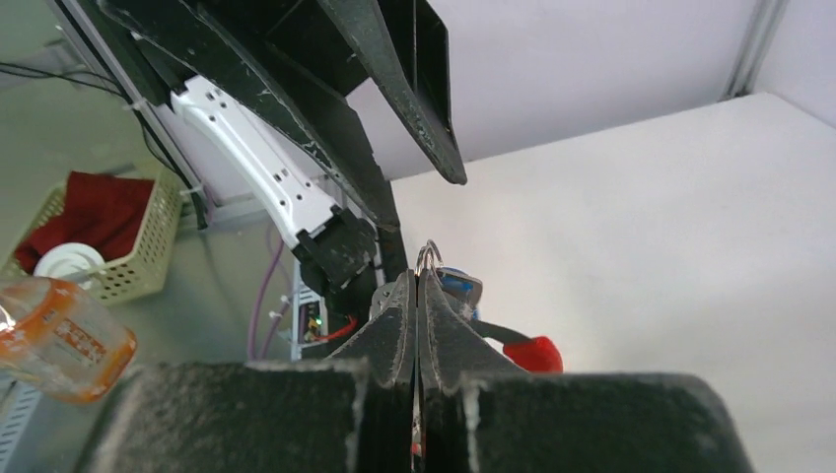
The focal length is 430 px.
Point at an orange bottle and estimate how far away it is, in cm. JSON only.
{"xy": [68, 347], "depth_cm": 46.8}
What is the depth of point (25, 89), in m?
0.628
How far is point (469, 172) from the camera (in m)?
0.731
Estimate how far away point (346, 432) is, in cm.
3.1
